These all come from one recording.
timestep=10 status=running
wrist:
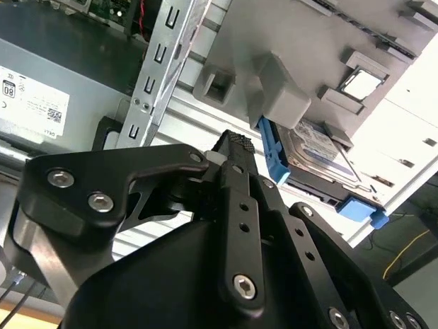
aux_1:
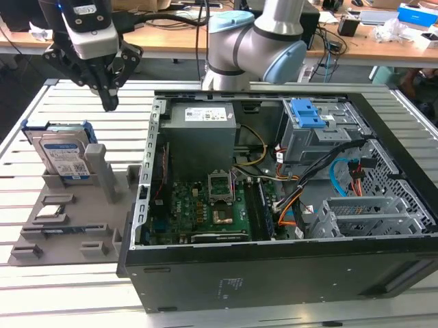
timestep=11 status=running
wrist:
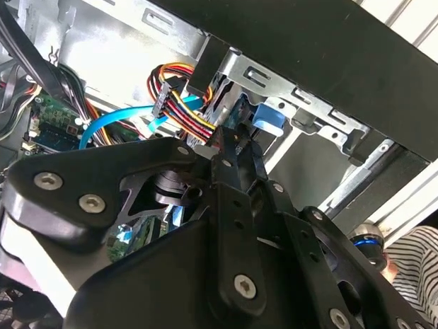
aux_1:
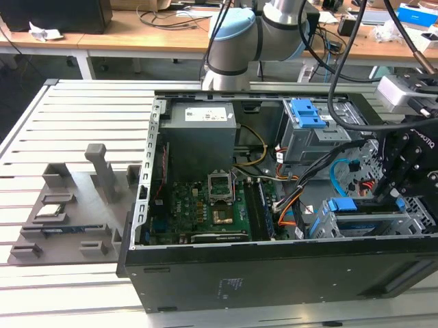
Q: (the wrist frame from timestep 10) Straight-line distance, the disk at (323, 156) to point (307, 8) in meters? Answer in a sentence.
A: The segment joining the disk at (323, 156) and point (307, 8) has a length of 0.161 metres.
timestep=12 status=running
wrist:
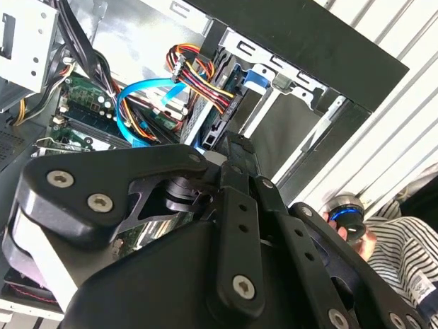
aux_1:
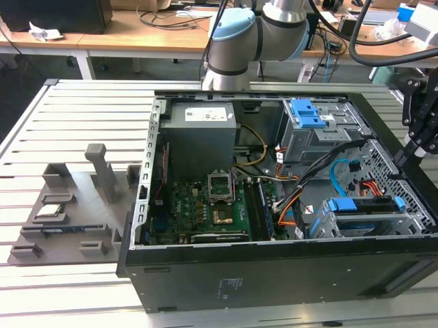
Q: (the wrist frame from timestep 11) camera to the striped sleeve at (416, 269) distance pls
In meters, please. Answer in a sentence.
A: The striped sleeve at (416, 269) appears at a camera distance of 0.708 metres.
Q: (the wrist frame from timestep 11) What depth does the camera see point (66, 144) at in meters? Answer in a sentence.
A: The range from the camera to point (66, 144) is 0.292 metres.
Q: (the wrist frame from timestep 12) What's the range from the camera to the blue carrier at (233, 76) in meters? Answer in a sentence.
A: Along the camera's viewing axis, the blue carrier at (233, 76) is 0.216 metres out.
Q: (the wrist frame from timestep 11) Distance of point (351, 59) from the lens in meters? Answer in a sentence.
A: Relative to the camera, point (351, 59) sits at a depth of 0.115 metres.
